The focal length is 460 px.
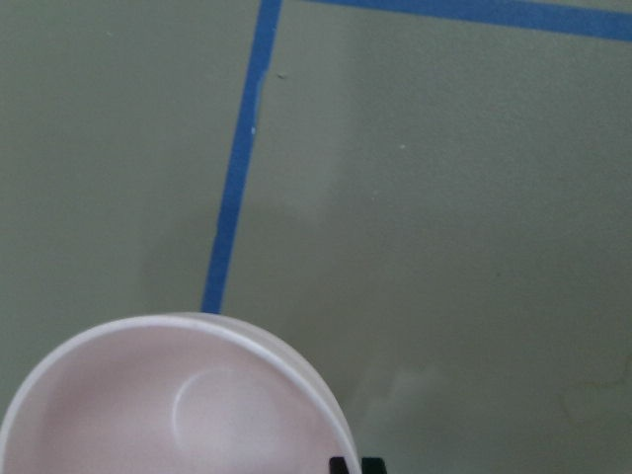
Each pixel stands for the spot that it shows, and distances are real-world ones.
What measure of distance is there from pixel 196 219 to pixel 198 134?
0.132 feet

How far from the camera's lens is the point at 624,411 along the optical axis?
0.18 meters

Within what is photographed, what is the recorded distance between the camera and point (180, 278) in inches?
8.76

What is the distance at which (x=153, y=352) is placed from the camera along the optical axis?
0.18 meters

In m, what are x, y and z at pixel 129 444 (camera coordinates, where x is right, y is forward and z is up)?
(-0.076, 0.185, -0.085)

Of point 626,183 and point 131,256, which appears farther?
point 131,256

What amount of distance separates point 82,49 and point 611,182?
0.25 metres

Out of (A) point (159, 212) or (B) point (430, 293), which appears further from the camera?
(A) point (159, 212)

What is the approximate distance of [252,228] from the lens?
212mm

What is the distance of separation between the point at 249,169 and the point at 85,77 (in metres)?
0.10

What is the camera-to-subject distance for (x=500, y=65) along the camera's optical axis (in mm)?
183

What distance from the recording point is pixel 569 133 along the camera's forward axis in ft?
0.59

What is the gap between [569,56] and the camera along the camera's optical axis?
17.7cm

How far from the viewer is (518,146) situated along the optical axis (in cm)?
18.3

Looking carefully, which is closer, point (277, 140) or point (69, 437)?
point (69, 437)

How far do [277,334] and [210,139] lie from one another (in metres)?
0.10

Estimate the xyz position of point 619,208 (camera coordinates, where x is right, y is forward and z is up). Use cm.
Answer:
(11.8, 17.6, 1.0)

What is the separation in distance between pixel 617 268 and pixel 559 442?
7.5 cm

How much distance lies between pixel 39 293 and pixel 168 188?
96mm

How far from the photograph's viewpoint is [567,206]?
0.18 meters

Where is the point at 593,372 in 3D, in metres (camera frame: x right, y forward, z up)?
(0.111, 0.181, -0.055)
